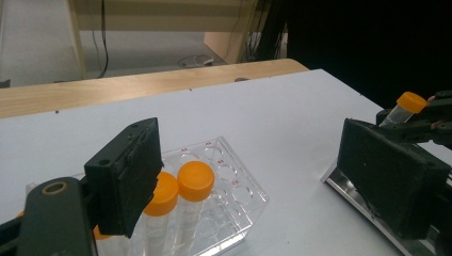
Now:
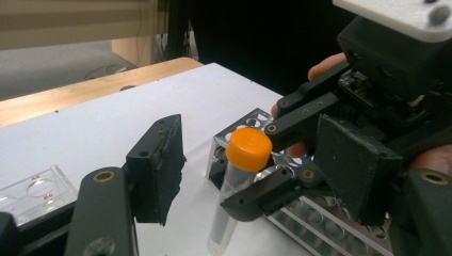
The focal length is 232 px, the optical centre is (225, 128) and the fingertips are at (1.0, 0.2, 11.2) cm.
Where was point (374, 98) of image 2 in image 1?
out of view
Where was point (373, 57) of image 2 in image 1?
out of view
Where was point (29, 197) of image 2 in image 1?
[206, 158]
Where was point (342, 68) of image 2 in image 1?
out of view
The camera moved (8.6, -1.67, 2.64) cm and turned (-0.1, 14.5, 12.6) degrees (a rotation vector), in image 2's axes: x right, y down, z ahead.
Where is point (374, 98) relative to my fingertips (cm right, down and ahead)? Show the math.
Match in image 1: out of view, so can't triangulate
Estimated depth ≈ 12.7 cm
Right of the camera = (x - centre x) * depth / focal length = (374 - 225) * 12.7 / 232 = 8.2 cm
Down from the camera = (y - centre y) * depth / focal length = (98 - 128) * 12.7 / 232 = -1.6 cm
From the fingertips = (right, down, depth) - fingertips = (8.2, -1.6, 12.7) - (1.0, 0.2, 11.2) = (7.2, -1.8, 1.5) cm
Between the fingers? no
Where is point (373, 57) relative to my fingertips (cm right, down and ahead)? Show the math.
Match in image 1: out of view, so can't triangulate
Estimated depth ≈ 10.7 cm
Right of the camera = (x - centre x) * depth / focal length = (373 - 225) * 10.7 / 232 = 6.8 cm
Down from the camera = (y - centre y) * depth / focal length = (57 - 128) * 10.7 / 232 = -3.3 cm
From the fingertips = (right, down, depth) - fingertips = (6.8, -3.3, 10.7) - (1.0, 0.2, 11.2) = (5.8, -3.5, -0.5) cm
Between the fingers? no
